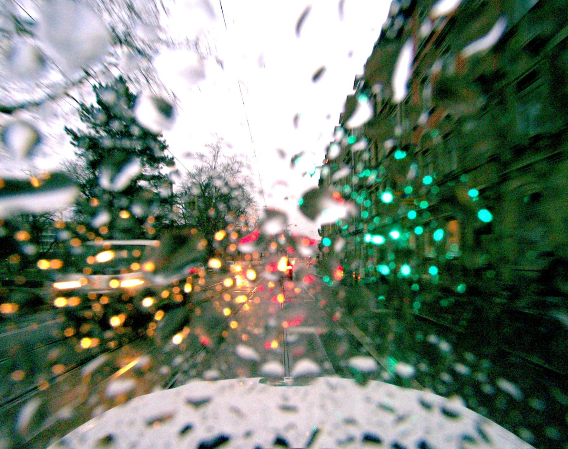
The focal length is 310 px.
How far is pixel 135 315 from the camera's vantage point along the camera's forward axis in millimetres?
7409

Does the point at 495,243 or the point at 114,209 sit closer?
the point at 495,243

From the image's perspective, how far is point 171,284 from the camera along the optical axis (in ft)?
30.2

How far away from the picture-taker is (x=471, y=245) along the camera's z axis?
11161 millimetres

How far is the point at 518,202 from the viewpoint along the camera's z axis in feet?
30.2

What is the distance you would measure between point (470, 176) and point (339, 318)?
727cm

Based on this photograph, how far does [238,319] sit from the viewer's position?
8.05m

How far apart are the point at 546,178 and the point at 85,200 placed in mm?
34492

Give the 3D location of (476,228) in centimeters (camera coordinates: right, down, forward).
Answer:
(683, 18, 1126)

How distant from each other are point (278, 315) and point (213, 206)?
2849cm

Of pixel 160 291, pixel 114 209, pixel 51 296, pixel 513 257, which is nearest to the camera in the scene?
pixel 51 296

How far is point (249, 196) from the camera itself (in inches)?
1438

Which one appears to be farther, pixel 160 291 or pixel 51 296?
pixel 160 291

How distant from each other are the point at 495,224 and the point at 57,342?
1241 cm

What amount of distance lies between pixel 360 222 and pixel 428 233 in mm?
2572

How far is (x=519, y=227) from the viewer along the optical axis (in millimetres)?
9126

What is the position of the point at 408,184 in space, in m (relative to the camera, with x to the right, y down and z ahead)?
(6.65, -2.07, 17.19)

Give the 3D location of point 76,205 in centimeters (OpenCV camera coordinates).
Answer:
(-2066, -180, 3125)

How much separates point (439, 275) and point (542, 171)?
235 inches

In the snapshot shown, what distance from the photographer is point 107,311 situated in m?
7.16

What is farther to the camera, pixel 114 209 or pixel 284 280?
pixel 114 209

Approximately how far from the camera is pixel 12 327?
23.2 ft

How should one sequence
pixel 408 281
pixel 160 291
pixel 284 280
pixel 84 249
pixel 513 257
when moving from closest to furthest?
pixel 84 249 < pixel 160 291 < pixel 513 257 < pixel 408 281 < pixel 284 280
